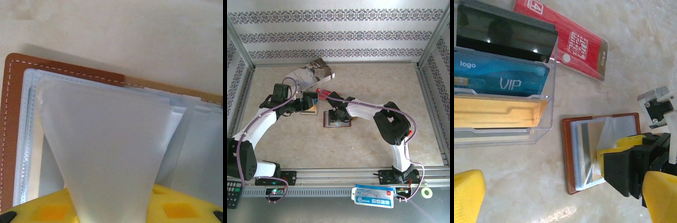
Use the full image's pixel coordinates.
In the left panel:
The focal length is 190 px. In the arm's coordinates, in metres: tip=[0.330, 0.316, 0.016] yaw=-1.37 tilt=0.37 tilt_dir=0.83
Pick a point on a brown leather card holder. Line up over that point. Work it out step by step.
Brown leather card holder: at (7, 122)
Spot straight below the gripper: (115, 191)
Error right in the image ≈ -0.055 m
Error up in the image ≈ 0.034 m
Image right, in the arm's axes = (cos(yaw), sin(yaw)) = (cos(-1.37), sin(-1.37)) = (0.199, -0.980)
Image up, in the arm's axes = (-sin(yaw), cos(yaw)) = (0.980, 0.199)
Move = error right · image right + error up · image up = -0.055 · (0.199, -0.980) + 0.034 · (0.980, 0.199) = (0.022, 0.061) m
New position = tip + move = (0.330, 0.316) + (0.022, 0.061) = (0.352, 0.377) m
Distance to move = √(0.022² + 0.061²) = 0.065 m
Lined up to begin with (within 0.02 m)? 0.065 ≥ 0.02, so no
